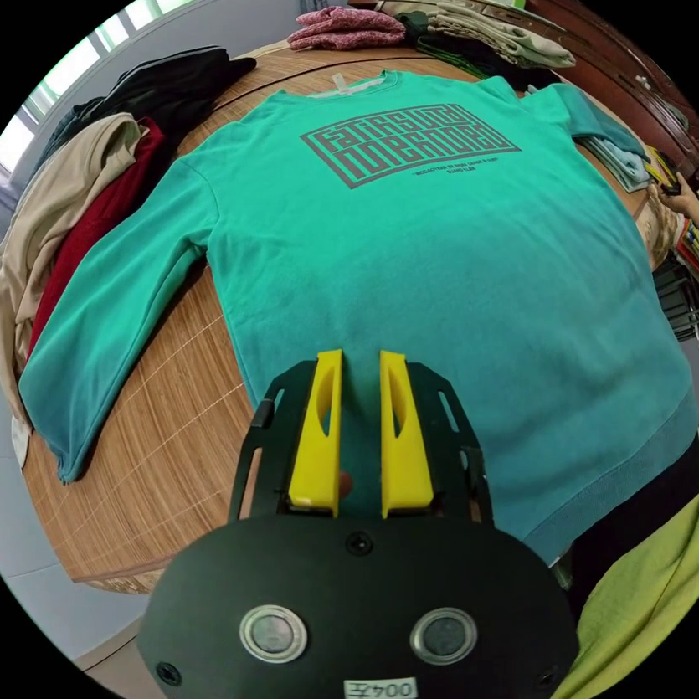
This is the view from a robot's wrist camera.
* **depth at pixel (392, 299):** 18.0 cm
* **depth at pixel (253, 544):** 4.3 cm
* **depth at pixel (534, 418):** 14.9 cm
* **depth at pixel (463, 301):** 17.3 cm
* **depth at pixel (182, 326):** 20.6 cm
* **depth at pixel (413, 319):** 17.5 cm
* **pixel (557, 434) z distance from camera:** 14.6 cm
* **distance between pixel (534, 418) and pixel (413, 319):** 13.0 cm
